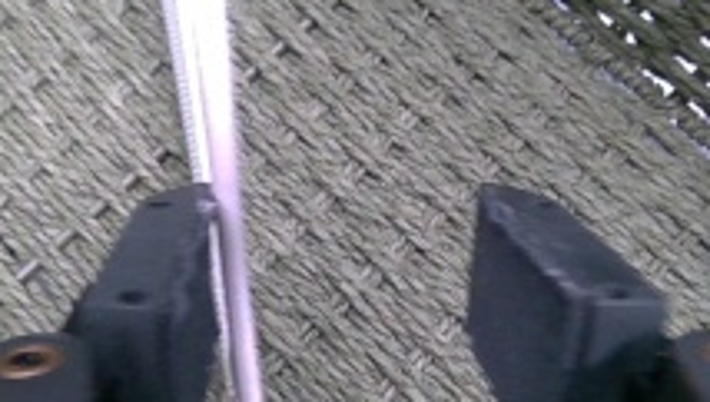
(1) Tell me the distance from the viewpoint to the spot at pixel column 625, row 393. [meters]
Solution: 0.081 m
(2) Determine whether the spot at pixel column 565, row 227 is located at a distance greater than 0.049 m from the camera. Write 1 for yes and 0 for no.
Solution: 1
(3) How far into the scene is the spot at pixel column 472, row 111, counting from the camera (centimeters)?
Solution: 22.5 cm
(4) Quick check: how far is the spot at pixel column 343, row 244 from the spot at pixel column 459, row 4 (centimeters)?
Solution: 8.8 cm
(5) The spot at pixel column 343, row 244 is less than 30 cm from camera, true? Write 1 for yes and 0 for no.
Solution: 1
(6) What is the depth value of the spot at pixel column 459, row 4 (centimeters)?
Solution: 23.8 cm
